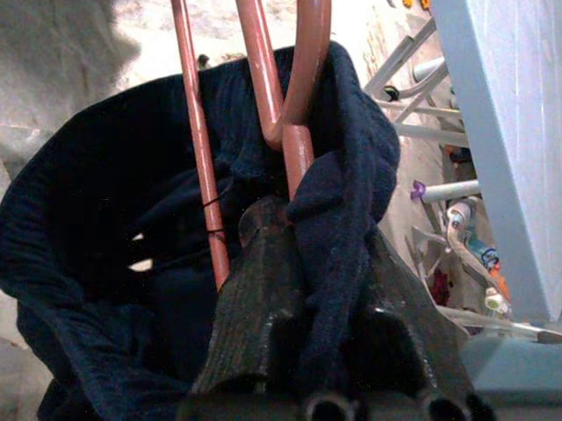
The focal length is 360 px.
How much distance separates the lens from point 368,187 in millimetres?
66

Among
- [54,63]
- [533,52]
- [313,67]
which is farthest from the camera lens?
[54,63]

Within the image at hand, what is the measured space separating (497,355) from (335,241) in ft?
3.456

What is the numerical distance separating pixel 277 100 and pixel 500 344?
1.046 m

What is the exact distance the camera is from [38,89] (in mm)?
752

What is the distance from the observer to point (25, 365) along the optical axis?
0.666 m

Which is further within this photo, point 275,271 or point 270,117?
point 270,117

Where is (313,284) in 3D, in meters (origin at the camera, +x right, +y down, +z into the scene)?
(0.006, 0.014, 0.063)

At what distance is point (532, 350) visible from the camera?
87.0 cm

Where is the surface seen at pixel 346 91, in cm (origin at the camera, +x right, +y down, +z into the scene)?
(1.5, -2.6, 7.9)

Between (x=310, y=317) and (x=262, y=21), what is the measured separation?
0.095 metres

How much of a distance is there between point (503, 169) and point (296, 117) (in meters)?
0.442

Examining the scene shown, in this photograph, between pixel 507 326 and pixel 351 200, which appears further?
pixel 507 326

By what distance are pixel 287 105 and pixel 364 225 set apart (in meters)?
0.044

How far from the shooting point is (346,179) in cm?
6.8

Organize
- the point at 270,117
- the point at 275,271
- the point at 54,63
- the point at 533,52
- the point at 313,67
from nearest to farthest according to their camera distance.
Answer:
the point at 275,271, the point at 313,67, the point at 270,117, the point at 533,52, the point at 54,63

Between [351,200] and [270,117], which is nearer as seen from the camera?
[351,200]

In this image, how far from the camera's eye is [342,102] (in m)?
0.079

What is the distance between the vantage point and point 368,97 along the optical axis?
8.7 cm

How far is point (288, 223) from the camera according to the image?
0.078m

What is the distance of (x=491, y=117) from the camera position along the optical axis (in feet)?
1.420

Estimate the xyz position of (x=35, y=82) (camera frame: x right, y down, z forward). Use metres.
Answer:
(-0.522, -0.267, 0.750)

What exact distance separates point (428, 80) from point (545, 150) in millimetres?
454
